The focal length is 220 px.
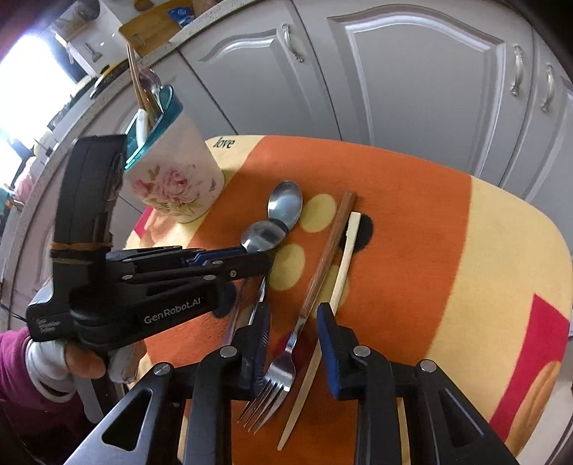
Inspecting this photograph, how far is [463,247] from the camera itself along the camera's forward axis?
133 millimetres

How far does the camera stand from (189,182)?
21.2cm

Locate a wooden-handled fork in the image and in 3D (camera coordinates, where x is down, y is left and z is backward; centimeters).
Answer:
(287,358), at (7.6, 0.1, -14.8)

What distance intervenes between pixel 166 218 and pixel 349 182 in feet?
0.840

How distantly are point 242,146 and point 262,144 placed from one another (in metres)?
0.036

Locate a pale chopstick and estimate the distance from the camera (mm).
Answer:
(337,283), 159 mm

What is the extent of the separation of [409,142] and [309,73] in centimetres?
28.7

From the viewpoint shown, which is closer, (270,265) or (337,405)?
(337,405)

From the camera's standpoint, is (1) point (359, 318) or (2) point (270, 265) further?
(2) point (270, 265)

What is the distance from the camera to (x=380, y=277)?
0.499 feet

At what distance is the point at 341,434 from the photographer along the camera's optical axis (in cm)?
11.2

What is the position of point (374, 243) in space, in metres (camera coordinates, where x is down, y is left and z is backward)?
(-0.008, -0.068, -0.164)

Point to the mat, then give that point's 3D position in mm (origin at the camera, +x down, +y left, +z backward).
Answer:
(412, 233), at (-16, -98, -155)

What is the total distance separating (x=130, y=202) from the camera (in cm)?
56.2

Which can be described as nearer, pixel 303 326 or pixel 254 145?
pixel 303 326

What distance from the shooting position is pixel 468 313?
0.115 m

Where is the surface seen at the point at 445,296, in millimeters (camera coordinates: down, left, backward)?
(31, -112, -127)

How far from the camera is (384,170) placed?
7.41 inches

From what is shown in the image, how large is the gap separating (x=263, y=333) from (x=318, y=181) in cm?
16.4

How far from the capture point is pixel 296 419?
0.127 metres
